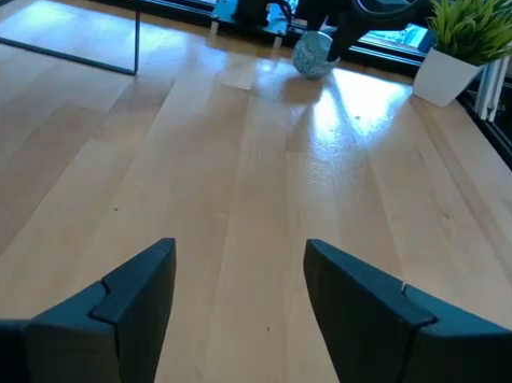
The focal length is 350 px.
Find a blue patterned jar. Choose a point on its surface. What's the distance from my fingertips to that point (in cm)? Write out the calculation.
Where the fingertips would meet: at (239, 253), depth ≈ 11.0 cm
Blue patterned jar: at (313, 47), depth ≈ 48.3 cm
Ahead = object depth − fingertip depth = 48.3 − 11.0 = 37.3 cm
Right of the fingertips ≈ 13.7 cm
Down from the fingertips ≈ -22.1 cm
Total distance = √(ahead² + right² + down²) = √(37.3² + 13.7² + (-22.1)²) = 45.5 cm
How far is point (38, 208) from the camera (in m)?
0.259
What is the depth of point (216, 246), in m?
0.262
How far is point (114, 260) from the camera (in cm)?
23.8
